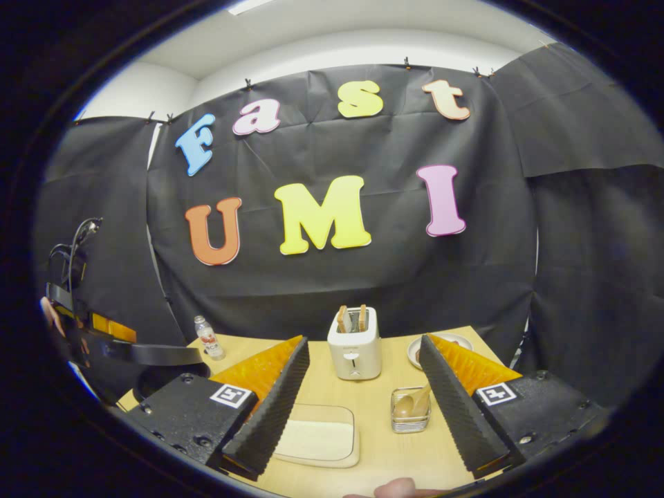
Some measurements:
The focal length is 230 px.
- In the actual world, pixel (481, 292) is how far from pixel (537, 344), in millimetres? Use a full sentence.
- The direct distance between pixel (481, 292) and pixel (537, 344) works out to 445 mm.
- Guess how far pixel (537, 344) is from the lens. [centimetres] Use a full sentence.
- The range from the camera to pixel (537, 344) is 59 cm.
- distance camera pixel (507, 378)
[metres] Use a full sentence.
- Relative to the camera, pixel (507, 378) sits at a depth of 0.06 m.
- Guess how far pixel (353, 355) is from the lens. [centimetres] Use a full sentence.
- Along the camera's viewing axis, pixel (353, 355) is 49 cm out.
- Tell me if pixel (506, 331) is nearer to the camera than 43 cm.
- no
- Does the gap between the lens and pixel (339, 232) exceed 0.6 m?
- yes
